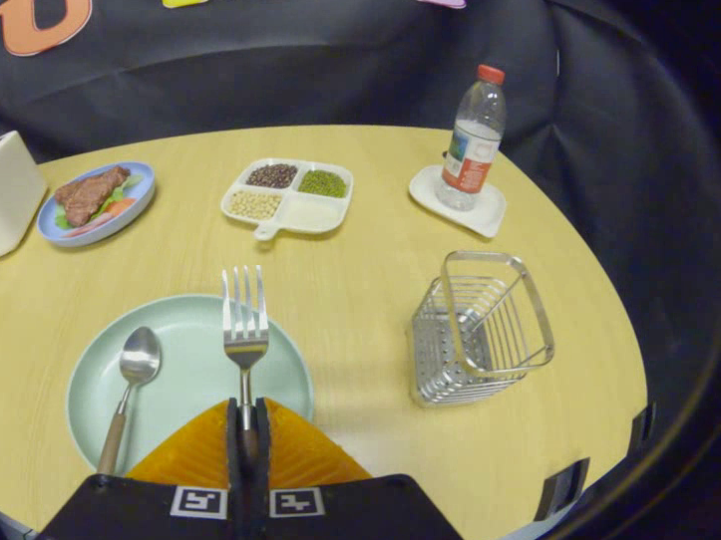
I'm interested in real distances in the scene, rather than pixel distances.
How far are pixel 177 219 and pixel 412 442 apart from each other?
387mm

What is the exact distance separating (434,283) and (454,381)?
8.5cm

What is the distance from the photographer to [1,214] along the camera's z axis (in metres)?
0.213

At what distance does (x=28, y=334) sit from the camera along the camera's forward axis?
0.643 feet

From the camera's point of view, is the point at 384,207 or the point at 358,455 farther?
the point at 384,207

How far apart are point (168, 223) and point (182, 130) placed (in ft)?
1.522

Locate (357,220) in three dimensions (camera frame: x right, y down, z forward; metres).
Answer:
(-0.002, -0.070, 0.397)

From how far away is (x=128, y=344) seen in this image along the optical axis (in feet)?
0.706

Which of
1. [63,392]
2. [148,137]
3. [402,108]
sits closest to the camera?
[63,392]

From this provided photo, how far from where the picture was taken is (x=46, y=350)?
0.194 meters

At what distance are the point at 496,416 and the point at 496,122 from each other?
354 millimetres

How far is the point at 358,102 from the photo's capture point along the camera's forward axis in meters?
0.714

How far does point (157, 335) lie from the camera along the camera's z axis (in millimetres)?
235

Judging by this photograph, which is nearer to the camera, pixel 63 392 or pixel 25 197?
pixel 63 392

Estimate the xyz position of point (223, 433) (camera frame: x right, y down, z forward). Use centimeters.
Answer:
(-4.6, 7.3, 9.9)

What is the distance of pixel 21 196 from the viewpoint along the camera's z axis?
0.261m

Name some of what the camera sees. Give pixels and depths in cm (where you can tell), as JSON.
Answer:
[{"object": "bottle", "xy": [474, 137], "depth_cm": 34.4}, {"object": "spoon", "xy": [132, 376], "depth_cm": 19.9}, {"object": "silver fork", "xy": [244, 321]}, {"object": "plate", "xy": [191, 376], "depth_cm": 22.1}, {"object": "wire holder", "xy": [479, 330]}, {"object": "table", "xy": [10, 346], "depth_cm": 17.7}]

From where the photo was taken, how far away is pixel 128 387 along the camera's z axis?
0.189 m
